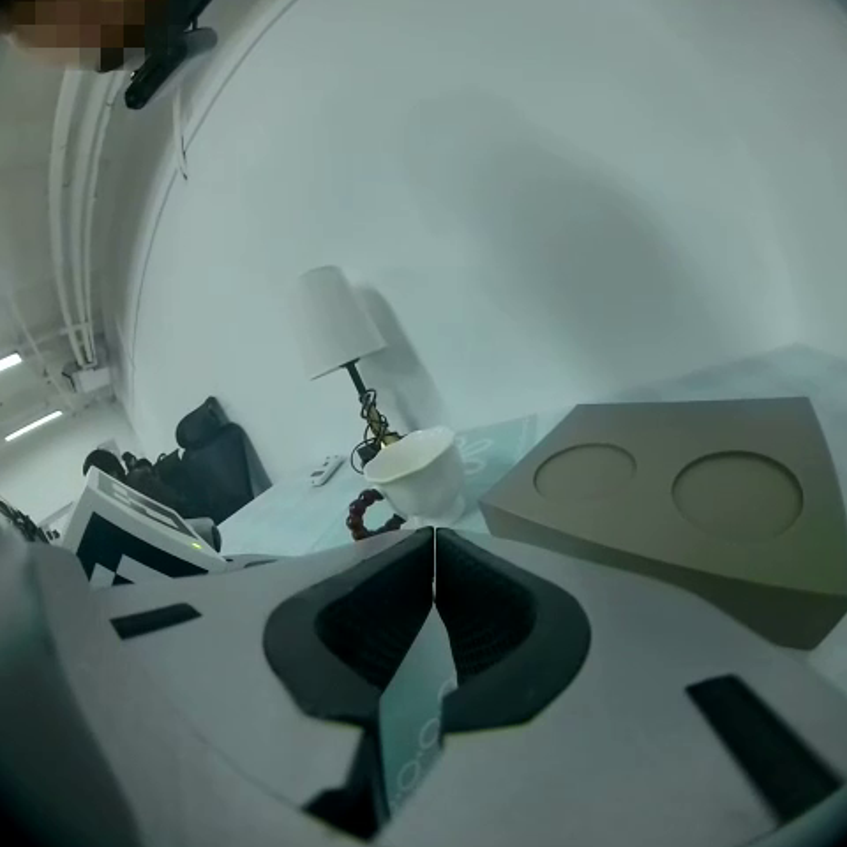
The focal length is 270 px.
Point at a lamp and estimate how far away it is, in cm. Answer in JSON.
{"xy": [337, 334], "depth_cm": 40.6}
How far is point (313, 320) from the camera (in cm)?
40.2
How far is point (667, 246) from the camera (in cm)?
27.6
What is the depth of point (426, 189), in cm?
37.9
